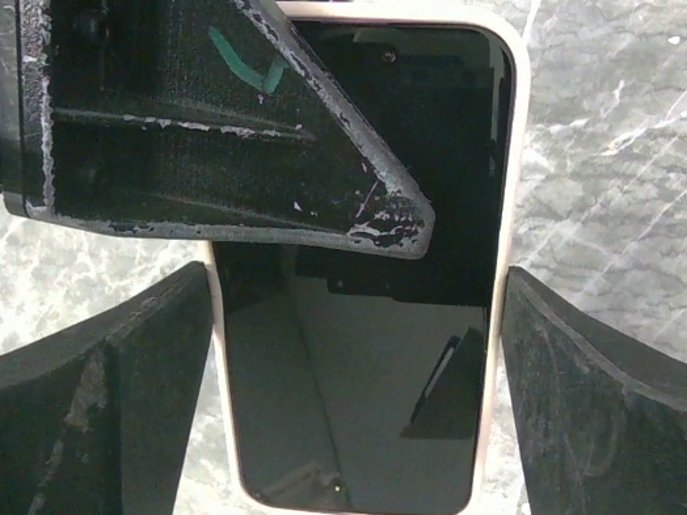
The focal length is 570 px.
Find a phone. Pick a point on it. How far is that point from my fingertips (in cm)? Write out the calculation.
Where the fingertips would meet: pixel (356, 278), depth ≈ 14.9 cm
Phone: pixel (358, 333), depth ≈ 14.9 cm
Forward = object depth - fingertip depth = 14.9 - 14.9 = 0.0 cm
Right of the fingertips ≈ 0.0 cm
Down from the fingertips ≈ 1.4 cm
Distance = √(forward² + right² + down²) = √(0.0² + 0.0² + 1.4²) = 1.4 cm
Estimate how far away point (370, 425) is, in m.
0.160
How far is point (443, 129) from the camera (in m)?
0.129
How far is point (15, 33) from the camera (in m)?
0.098
